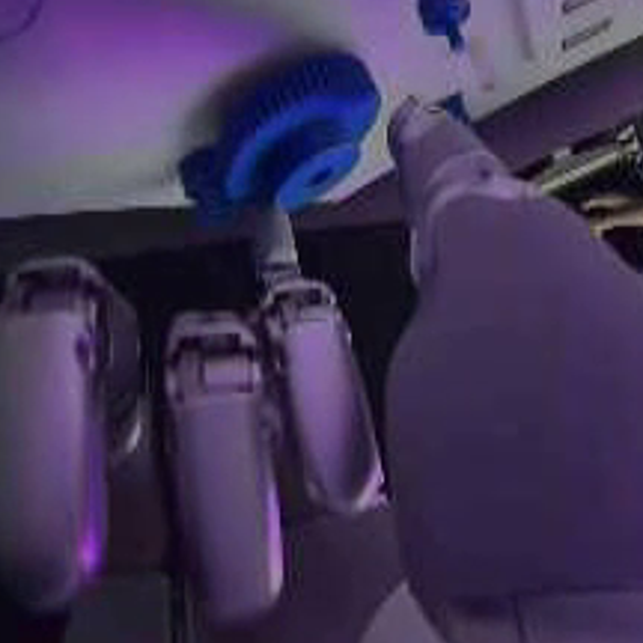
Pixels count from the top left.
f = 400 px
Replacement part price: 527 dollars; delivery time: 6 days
Prompt: Estimate the distance between the camera and point (412, 31). No need to be exact.
Response: about 116 mm

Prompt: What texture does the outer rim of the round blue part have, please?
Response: Ridged, with many small teeth

Prompt: Between point (635, 34) and point (614, 10), which is further from where the shot was taken?
Response: point (635, 34)

Prompt: In terms of distance to the camera, which is greater: the gear near (296, 129) or point (239, 40)?
Response: the gear near (296, 129)

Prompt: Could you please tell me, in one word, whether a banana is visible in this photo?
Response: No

Prompt: Compute the depth of point (132, 28) in camera coordinates. No need to be exact.
Response: about 76 mm

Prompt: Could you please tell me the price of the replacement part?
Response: 527 dollars

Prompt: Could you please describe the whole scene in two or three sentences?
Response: A robotic hand with pale, jointed fingers and a thick thumb reaches toward a blue, gear-like part at the edge of a light-coloured surface. Another small blue item is near the top of the view, and the whole scene has a purple tint with dark areas below the surface.

